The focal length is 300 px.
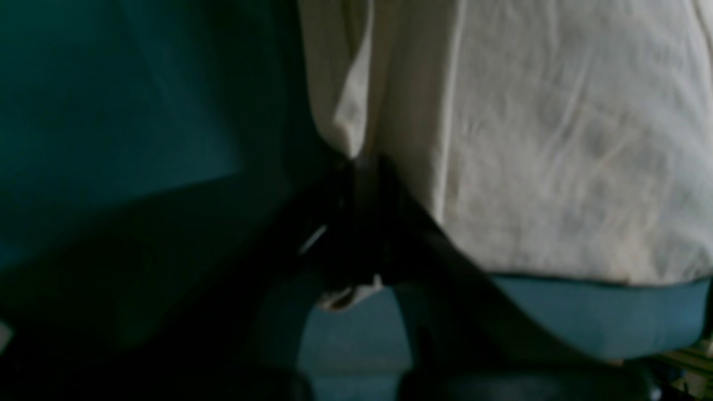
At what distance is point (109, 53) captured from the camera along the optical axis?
0.090m
